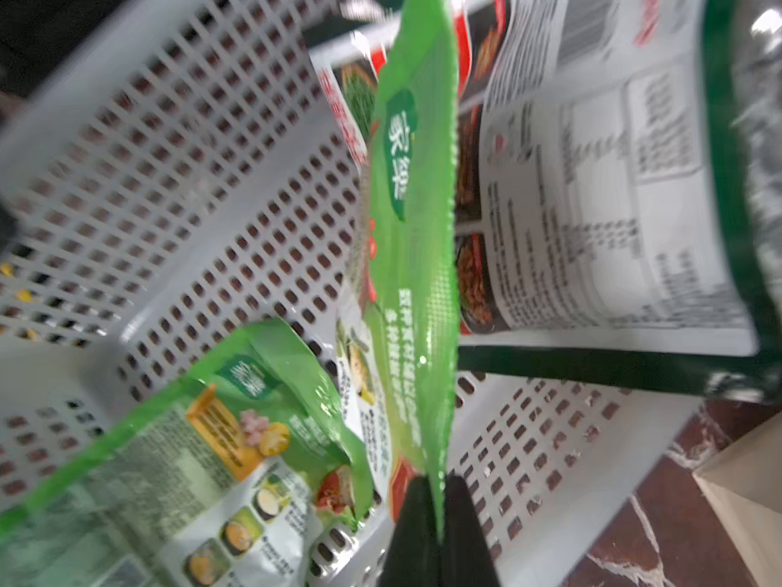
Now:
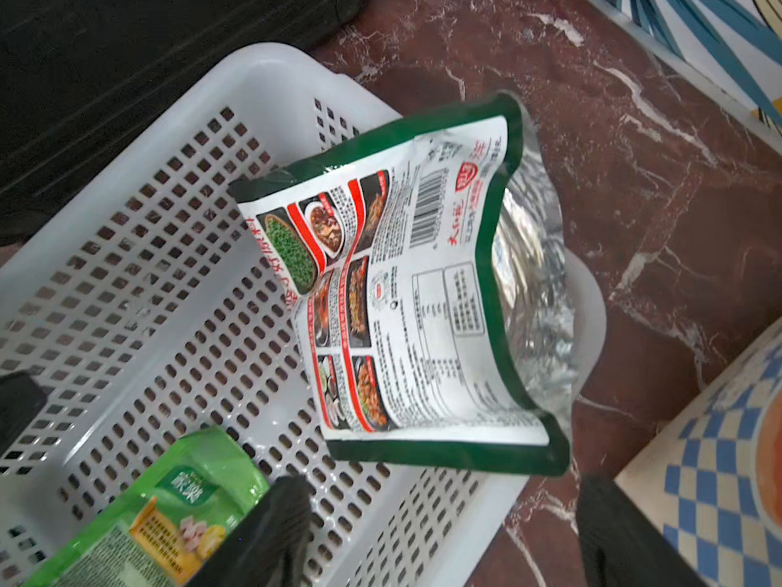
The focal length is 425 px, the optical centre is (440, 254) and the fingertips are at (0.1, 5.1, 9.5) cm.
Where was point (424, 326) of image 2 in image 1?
[577, 176]
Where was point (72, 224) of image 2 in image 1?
[115, 48]
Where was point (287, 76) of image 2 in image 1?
out of view
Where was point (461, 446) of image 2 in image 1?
[598, 355]
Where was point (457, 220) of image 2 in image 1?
[652, 8]
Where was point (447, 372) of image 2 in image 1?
[610, 242]
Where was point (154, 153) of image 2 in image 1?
out of view
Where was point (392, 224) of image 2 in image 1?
[523, 51]
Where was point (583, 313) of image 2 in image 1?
out of view
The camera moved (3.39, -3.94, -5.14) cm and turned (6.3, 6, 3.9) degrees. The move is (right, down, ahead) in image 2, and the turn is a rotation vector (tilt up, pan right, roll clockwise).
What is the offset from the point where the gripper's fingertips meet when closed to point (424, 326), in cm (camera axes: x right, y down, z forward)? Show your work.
In image 1: (577, 176)
Lens distortion: small, but non-square pixels can throw off triangulation
Depth by eye ≈ 18.7 cm
Right of the camera ≈ -0.7 cm
Down from the camera ≈ 2.9 cm
From the fingertips = (right, down, depth) − fingertips = (-0.7, 2.9, 18.7) − (0.1, 5.1, 9.5) = (-0.8, -2.2, 9.2) cm
If I closed now, would that point be between the fingertips? no
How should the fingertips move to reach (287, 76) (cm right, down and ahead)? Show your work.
In image 1: out of view, so can't triangulate
Depth by eye ≈ 26.0 cm
Right of the camera ≈ -9.3 cm
Down from the camera ≈ -10.1 cm
From the fingertips = (right, down, depth) − fingertips = (-9.3, -10.1, 26.0) − (0.1, 5.1, 9.5) = (-9.4, -15.2, 16.5) cm
If I closed now, would that point be between the fingertips? no
